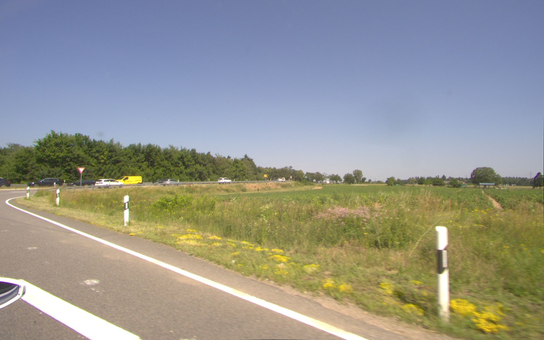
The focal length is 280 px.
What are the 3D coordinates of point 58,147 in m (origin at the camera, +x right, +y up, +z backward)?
(-40.28, 4.97, -52.33)

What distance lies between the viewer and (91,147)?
60.5 m

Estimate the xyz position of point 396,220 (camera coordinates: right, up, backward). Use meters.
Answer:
(3.41, -1.18, -7.62)

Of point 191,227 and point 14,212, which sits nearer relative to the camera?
point 191,227

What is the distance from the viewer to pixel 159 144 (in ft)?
243

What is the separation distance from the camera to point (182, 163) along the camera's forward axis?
77540mm

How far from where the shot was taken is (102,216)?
1124 centimetres

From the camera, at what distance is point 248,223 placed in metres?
8.41

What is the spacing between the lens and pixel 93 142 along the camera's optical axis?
60.3 meters

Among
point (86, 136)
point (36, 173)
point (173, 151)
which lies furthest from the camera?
point (173, 151)

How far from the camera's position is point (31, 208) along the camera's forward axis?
1396 cm

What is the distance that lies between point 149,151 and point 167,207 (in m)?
64.6

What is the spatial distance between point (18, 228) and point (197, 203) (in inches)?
261

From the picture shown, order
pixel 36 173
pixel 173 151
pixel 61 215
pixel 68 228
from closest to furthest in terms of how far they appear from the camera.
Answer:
pixel 68 228 → pixel 61 215 → pixel 36 173 → pixel 173 151

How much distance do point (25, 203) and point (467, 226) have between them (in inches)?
886

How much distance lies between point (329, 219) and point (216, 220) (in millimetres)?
4016

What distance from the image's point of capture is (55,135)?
55.1 metres

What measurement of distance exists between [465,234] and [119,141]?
73.8 meters

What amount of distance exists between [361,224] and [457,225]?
2.30 metres

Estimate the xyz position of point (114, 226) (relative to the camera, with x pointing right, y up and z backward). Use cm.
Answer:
(-479, -151, -845)

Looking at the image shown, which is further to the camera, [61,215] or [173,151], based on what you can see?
[173,151]

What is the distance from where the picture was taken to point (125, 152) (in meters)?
65.9
